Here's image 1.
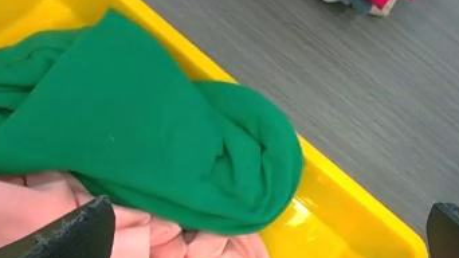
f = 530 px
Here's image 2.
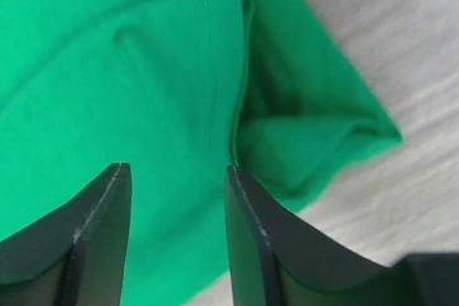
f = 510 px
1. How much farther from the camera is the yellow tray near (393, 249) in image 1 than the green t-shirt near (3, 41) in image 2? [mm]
151
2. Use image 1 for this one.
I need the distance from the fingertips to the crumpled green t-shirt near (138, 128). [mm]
211
